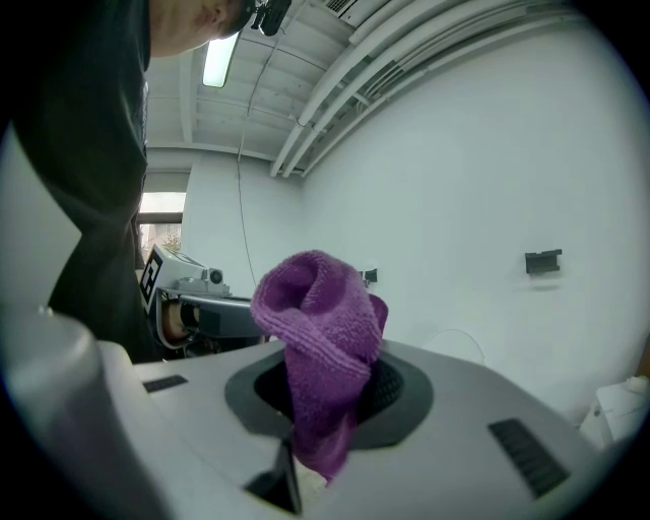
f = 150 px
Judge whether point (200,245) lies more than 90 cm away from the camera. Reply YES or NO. YES.
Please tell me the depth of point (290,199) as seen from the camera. 204.5 cm.
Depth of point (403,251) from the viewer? 97.7 cm.
